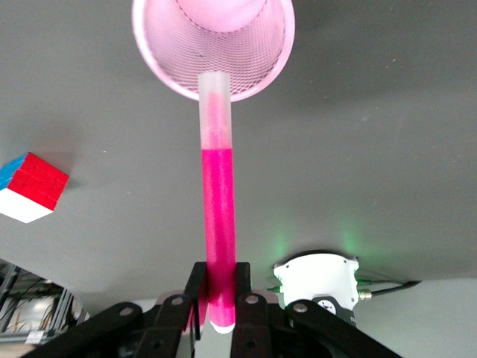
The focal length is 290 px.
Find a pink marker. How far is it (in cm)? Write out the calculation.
Location: (214, 83)
Opposite edges: (213, 72), (224, 332)
Apparent size = √((224 - 213)² + (332 - 72)²) = 260 px
Real size ≈ 12.8 cm
Distance = focal length · real size / apparent size = 290 · 12.8 / 260 = 14.3 cm
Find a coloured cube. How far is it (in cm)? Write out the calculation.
Location: (32, 184)
Opposite edges: (12, 218), (41, 160)
Apparent size = √((41 - 12)² + (218 - 160)²) = 65 px
Real size ≈ 8.6 cm
Distance = focal length · real size / apparent size = 290 · 8.6 / 65 = 38.4 cm
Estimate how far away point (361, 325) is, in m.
0.74
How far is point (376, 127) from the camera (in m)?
0.34
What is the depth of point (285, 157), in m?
0.38
